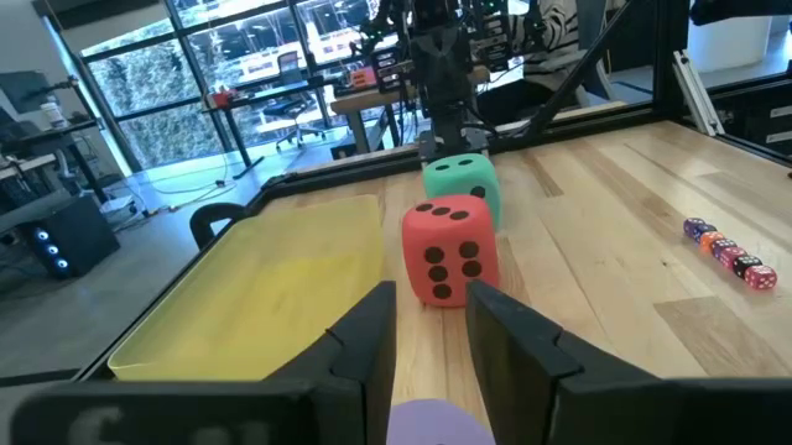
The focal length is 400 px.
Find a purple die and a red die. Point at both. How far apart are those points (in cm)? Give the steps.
Purple die: at (722, 242), depth ~ 33.7 cm
Red die: at (447, 226), depth ~ 33.3 cm
Offset in the image plane ~ 23.4 cm
Depth offset = 33.7 - 33.3 = 0.4 cm
Straight-line distance = sqrt(offset in the image plane**2 + depth offset**2) = sqrt(23.4**2 + 0.4**2) = 23.4 cm
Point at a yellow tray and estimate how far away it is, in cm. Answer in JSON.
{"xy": [290, 270], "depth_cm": 50.2}
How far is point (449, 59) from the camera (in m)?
0.504
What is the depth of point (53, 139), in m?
3.569
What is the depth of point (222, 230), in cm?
65.1
